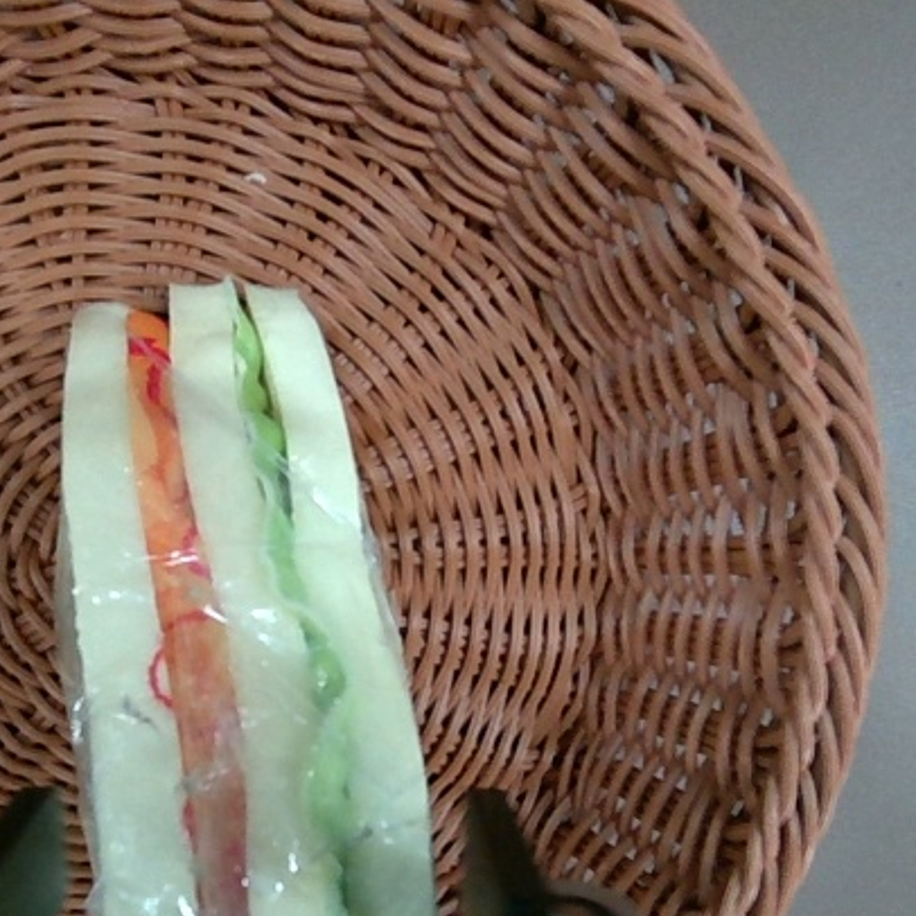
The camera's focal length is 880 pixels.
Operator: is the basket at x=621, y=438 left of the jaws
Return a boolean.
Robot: false
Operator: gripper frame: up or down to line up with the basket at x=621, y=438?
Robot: up
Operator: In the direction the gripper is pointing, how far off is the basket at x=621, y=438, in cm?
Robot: ~4 cm
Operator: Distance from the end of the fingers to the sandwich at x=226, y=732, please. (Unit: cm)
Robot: ~4 cm
